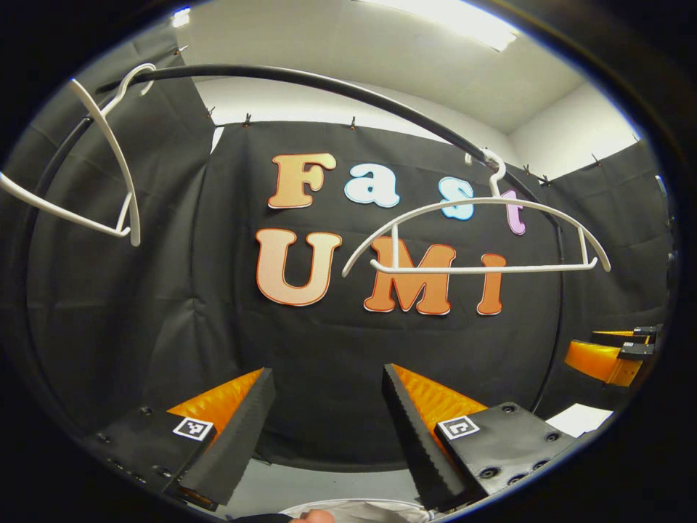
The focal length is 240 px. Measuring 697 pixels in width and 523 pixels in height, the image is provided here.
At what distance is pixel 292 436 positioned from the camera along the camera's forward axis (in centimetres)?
75.7

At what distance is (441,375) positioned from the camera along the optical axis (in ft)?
2.687

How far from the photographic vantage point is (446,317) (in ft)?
2.911

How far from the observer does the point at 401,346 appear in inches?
34.15

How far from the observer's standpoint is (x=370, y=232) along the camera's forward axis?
97.3 cm

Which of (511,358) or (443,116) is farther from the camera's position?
(443,116)

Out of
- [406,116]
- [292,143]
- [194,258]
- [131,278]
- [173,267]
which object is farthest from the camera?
[292,143]

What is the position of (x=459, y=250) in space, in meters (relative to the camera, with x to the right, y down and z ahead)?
(0.487, -0.053, 0.937)

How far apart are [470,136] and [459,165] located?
1041 millimetres

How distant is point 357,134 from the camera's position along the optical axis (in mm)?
1026

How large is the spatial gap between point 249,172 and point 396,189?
685mm

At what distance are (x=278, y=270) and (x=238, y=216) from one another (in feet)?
1.084

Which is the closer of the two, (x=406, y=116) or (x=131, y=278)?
(x=406, y=116)

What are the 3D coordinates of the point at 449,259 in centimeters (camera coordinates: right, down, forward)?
(43.4, -1.0, 93.5)

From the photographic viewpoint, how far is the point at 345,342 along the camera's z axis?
86.3 cm

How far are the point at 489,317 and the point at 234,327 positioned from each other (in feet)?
3.620

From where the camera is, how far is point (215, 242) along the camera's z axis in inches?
33.76

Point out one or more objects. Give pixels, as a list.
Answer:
- black rail (314,80)
